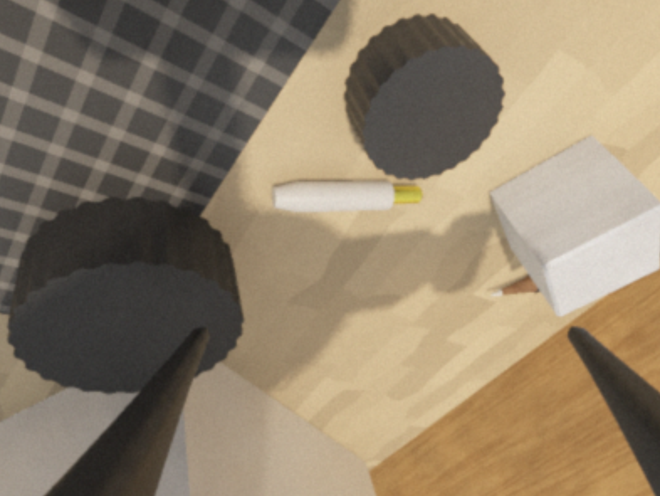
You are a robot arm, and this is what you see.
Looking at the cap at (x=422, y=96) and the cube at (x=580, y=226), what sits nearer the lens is the cap.
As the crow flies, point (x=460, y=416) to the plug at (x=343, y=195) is 55 centimeters.
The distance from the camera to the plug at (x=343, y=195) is 15 centimeters.
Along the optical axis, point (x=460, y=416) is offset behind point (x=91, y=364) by 47 centimeters.
